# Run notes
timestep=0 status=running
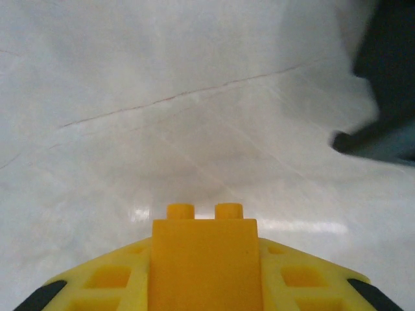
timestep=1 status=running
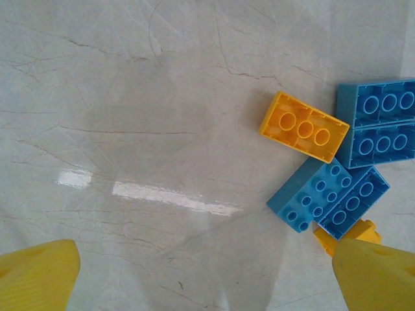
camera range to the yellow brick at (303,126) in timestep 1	18.2cm
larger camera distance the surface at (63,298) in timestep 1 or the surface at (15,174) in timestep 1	the surface at (15,174) in timestep 1
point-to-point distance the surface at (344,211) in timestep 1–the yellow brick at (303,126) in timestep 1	8.5cm
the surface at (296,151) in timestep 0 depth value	11.0cm
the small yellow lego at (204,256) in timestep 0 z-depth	7.5cm
